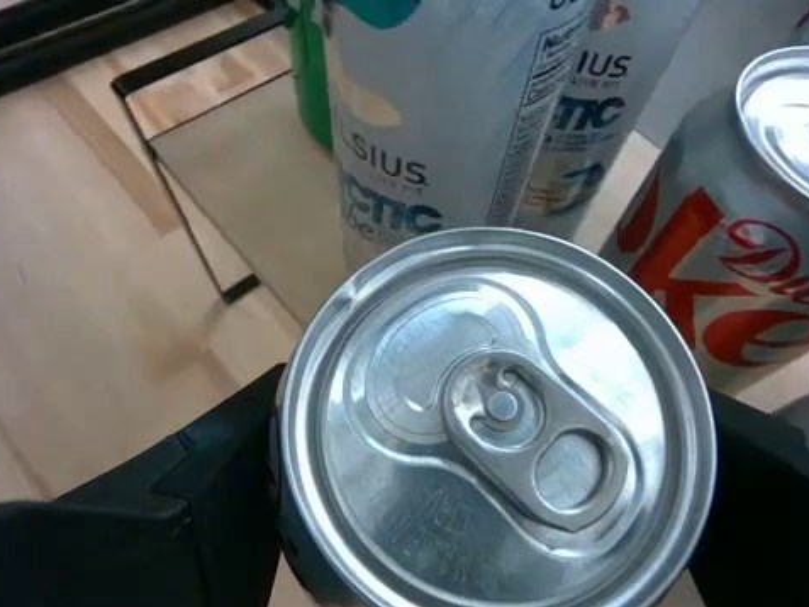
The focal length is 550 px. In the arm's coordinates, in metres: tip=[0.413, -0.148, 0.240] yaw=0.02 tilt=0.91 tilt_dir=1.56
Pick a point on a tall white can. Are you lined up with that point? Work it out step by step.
Tall white can: at (479, 111)
Where the gripper would land, going straight down: (487, 393)
Offset right in the image ≈ -0.003 m
Offset up in the image ≈ 0.047 m
Image right, in the arm's axes = (cos(yaw), sin(yaw)) = (cos(0.02), sin(0.02)) = (1.000, 0.020)
Image up, in the arm's axes = (-sin(yaw), cos(yaw)) = (-0.020, 1.000)
Move = offset right × image right + offset up × image up = -0.003 × (1.000, 0.020) + 0.047 × (-0.020, 1.000) = (-0.004, 0.047) m
New position = tip + move = (0.413, -0.148) + (-0.004, 0.047) = (0.409, -0.101) m
Distance to move = √((-0.004)² + 0.047²) = 0.047 m
Lined up (within 0.02 m)? 0.047 ≥ 0.02, so no
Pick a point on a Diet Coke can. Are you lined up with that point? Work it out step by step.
Diet Coke can: at (792, 221)
Where the gripper would land, going straight down: (487, 393)
Offset right in the image ≈ 0.062 m
Offset up in the image ≈ 0.031 m
Image right, in the arm's axes = (cos(yaw), sin(yaw)) = (cos(0.02), sin(0.02)) = (1.000, 0.020)
Image up, in the arm's axes = (-sin(yaw), cos(yaw)) = (-0.020, 1.000)
Move = offset right × image right + offset up × image up = 0.062 × (1.000, 0.020) + 0.031 × (-0.020, 1.000) = (0.061, 0.032) m
New position = tip + move = (0.413, -0.148) + (0.061, 0.032) = (0.474, -0.116) m
Distance to move = √(0.061² + 0.032²) = 0.069 m
Lined up (within 0.02 m)? 0.069 ≥ 0.02, so no
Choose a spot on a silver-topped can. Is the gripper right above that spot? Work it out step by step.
Silver-topped can: at (492, 412)
Where the gripper would land, going straight down: (487, 393)
Offset right in the image ≈ -0.004 m
Offset up in the image ≈ -0.017 m
Image right, in the arm's axes = (cos(yaw), sin(yaw)) = (cos(0.02), sin(0.02)) = (1.000, 0.020)
Image up, in the arm's axes = (-sin(yaw), cos(yaw)) = (-0.020, 1.000)
Move = offset right × image right + offset up × image up = -0.004 × (1.000, 0.020) + (-0.017) × (-0.020, 1.000) = (-0.004, -0.017) m
New position = tip + move = (0.413, -0.148) + (-0.004, -0.017) = (0.409, -0.165) m
Distance to move = √((-0.004)² + (-0.017)²) = 0.017 m
Lined up (within 0.02 m)? 0.017 < 0.02, so yes
